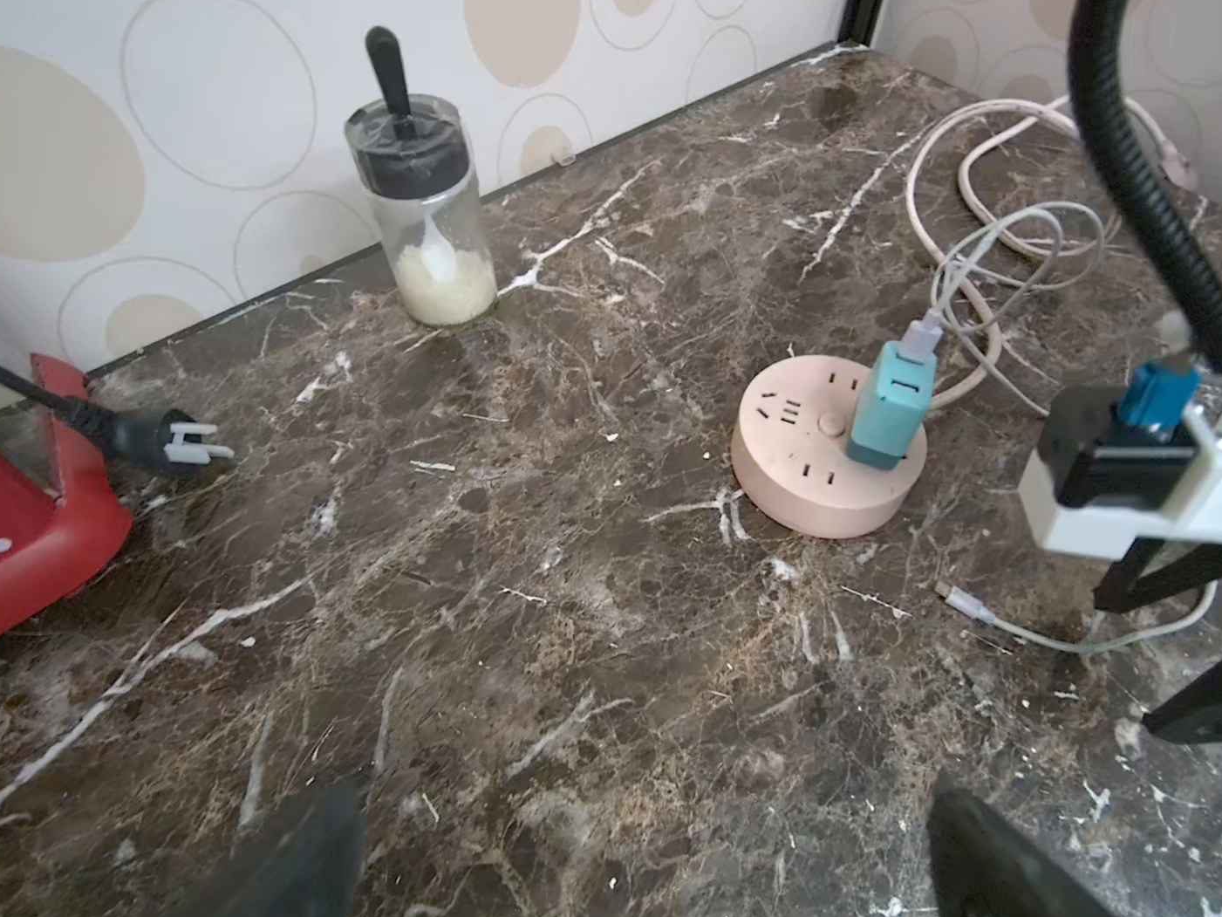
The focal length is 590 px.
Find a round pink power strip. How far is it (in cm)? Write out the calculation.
Position in the image: (829, 496)
Endpoints: (756, 377), (888, 519)
Apparent size = sqrt((888 - 756)^2 + (519 - 377)^2) = 194 px
True size: about 10.1 cm
Distance from the camera = focal length * true size / apparent size = 590 * 10.1 / 194 = 30.7 cm
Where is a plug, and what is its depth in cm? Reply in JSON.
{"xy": [154, 438], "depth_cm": 30.0}
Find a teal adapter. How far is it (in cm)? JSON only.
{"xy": [893, 402], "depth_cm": 27.0}
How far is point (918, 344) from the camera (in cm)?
27.3
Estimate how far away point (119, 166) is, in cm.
35.2
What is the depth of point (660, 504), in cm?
32.5
